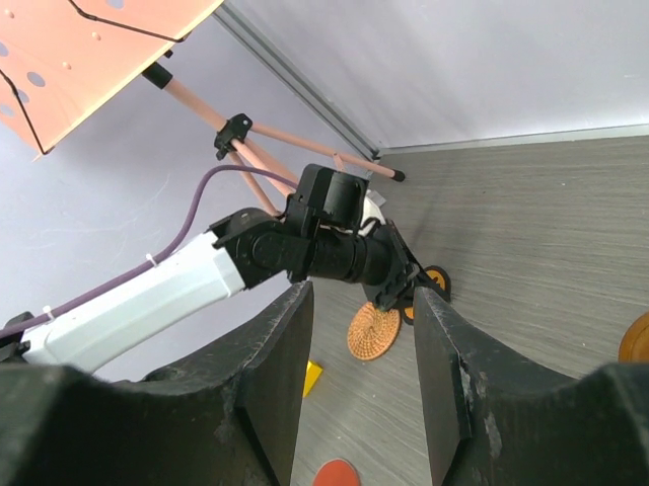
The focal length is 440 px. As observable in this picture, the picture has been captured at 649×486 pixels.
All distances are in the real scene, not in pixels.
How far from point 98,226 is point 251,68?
0.38 m

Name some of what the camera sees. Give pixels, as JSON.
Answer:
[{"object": "small yellow block", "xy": [309, 377]}]

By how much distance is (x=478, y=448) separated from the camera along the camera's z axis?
0.06 m

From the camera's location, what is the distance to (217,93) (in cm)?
79.1

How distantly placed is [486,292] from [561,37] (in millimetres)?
304

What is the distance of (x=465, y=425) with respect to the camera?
6.7 centimetres

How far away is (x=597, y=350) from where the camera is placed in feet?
1.29

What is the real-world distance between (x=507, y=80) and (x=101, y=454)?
628 millimetres

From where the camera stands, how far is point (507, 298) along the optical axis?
500 millimetres

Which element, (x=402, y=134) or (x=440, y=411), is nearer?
(x=440, y=411)

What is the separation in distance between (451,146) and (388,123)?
0.14 meters

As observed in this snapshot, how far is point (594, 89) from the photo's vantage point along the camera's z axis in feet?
1.62

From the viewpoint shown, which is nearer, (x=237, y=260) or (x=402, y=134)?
(x=237, y=260)

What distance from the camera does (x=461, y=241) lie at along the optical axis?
1.986 feet

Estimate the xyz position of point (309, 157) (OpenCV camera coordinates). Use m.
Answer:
(-0.027, -0.174, 0.898)

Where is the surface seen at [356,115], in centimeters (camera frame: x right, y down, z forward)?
(6.6, -25.3, 87.1)

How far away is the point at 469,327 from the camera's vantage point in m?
0.10

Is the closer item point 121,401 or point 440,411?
point 121,401
